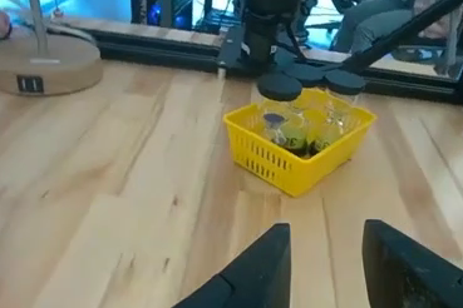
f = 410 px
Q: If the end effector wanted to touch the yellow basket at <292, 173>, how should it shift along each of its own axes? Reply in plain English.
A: The fingertips will meet the yellow basket at <292, 173> after a gripper-frame move of 12mm left, 87mm down and 276mm forward.
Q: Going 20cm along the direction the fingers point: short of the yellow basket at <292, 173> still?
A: Yes.
